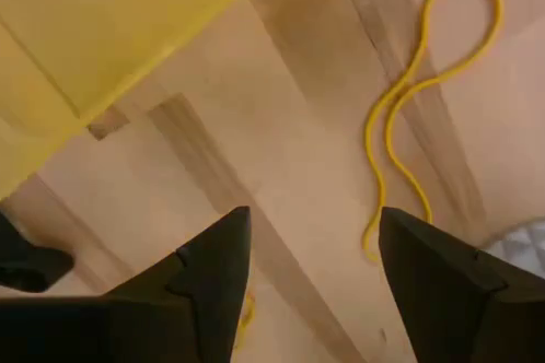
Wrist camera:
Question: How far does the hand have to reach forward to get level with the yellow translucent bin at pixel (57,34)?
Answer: 2.1 inches

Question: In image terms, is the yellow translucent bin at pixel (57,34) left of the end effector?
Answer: Yep

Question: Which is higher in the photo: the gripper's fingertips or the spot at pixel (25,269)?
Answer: The gripper's fingertips

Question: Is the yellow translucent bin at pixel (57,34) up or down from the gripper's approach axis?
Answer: Up

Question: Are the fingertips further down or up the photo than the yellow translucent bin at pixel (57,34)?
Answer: Down

